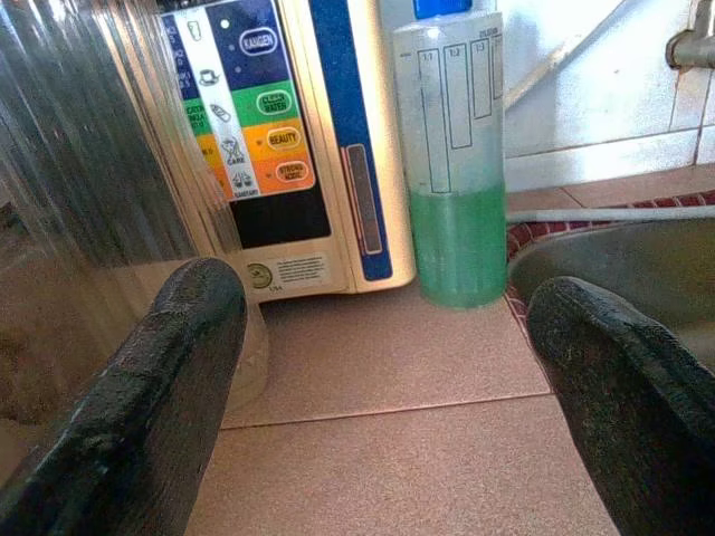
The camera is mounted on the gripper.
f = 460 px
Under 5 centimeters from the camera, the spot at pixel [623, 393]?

No

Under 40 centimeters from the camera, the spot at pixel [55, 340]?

Yes

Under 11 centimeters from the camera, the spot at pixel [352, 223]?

No

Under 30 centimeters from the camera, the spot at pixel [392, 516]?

Yes

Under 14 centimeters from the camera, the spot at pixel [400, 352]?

No

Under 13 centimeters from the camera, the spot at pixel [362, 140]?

No

